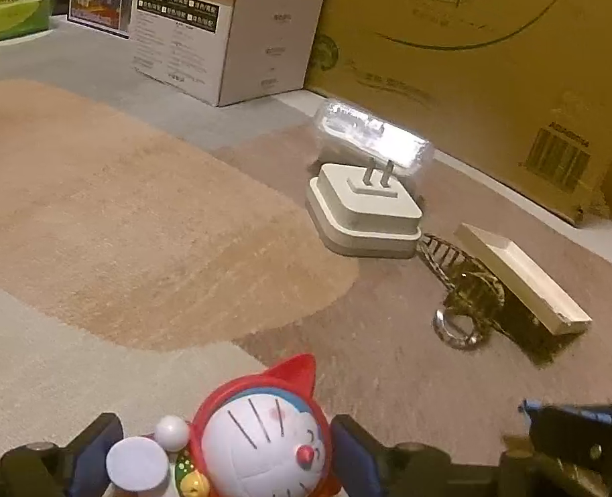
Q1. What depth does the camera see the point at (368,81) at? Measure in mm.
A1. 480mm

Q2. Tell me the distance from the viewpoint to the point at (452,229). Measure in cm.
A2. 35.1cm

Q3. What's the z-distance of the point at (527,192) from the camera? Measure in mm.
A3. 442mm

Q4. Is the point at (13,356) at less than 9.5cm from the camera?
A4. no

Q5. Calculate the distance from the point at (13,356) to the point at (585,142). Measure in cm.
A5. 45.3cm

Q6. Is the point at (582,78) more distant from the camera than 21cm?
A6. yes

